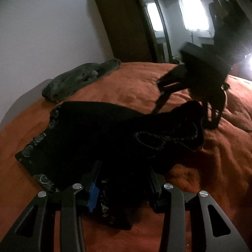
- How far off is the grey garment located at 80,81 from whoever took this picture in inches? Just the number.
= 25.9
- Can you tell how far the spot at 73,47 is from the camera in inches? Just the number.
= 40.2
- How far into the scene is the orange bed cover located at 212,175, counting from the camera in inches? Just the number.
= 6.0
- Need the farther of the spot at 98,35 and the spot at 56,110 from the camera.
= spot at 98,35
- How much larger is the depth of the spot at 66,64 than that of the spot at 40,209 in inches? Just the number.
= 40.3
